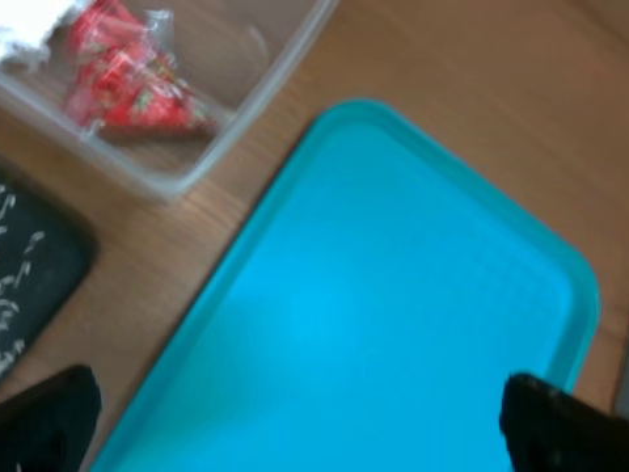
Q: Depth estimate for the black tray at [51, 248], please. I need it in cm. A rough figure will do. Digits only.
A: 27
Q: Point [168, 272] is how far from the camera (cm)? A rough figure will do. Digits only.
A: 29
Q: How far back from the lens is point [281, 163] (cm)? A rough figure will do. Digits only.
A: 33
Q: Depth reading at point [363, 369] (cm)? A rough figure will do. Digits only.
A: 32
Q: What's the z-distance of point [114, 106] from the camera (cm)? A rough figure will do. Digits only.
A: 23
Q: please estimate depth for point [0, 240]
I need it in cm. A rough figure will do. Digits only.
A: 26
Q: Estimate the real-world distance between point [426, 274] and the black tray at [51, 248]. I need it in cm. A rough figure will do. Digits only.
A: 28
